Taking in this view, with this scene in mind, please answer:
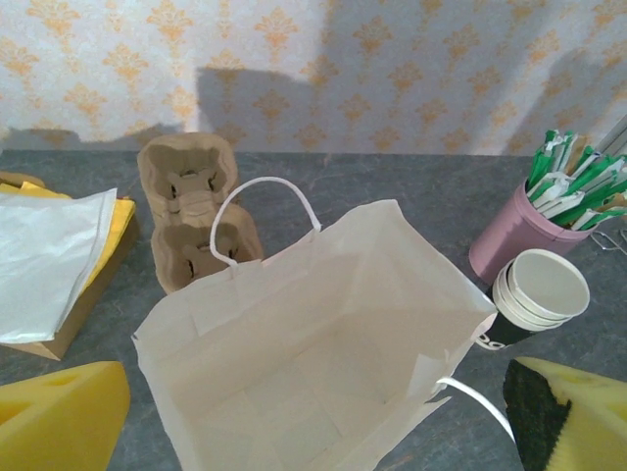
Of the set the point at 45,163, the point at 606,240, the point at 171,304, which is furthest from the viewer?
the point at 606,240

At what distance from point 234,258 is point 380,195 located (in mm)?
339

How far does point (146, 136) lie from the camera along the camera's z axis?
652 mm

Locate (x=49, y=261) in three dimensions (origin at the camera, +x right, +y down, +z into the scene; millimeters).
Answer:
(-320, 31, 471)

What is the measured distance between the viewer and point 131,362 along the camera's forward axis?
462mm

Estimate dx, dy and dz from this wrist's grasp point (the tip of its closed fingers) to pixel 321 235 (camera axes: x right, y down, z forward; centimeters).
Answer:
(0.8, -3.6, 18.8)

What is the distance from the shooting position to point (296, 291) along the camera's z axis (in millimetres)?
324

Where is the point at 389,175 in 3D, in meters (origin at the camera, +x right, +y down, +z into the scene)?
(0.150, -0.114, 0.715)

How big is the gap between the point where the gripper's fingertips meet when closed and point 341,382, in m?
0.408

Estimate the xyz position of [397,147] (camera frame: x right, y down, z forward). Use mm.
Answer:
(171, -171, 745)

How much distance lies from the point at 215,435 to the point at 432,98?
23.95 inches

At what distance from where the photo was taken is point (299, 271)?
29.9 cm

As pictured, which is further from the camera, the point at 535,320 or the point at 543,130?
the point at 543,130

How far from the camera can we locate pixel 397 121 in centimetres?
69.5

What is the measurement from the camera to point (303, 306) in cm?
36.0

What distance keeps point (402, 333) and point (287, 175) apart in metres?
0.402

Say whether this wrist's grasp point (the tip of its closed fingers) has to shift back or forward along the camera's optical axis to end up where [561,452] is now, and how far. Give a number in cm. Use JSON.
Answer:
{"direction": "back", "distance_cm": 2.0}

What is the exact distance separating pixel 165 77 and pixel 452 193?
523mm

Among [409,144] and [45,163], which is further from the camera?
[409,144]

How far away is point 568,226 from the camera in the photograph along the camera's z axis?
47.7 cm

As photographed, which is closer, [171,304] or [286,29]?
[171,304]

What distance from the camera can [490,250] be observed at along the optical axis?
57.0 centimetres

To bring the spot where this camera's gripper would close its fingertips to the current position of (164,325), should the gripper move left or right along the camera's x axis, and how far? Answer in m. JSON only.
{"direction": "left", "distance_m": 0.091}

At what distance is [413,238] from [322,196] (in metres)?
0.387

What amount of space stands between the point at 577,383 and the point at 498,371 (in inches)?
19.95

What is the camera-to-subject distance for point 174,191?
18.73 inches

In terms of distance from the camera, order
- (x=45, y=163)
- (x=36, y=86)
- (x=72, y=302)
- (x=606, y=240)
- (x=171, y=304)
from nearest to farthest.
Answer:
1. (x=171, y=304)
2. (x=72, y=302)
3. (x=36, y=86)
4. (x=45, y=163)
5. (x=606, y=240)
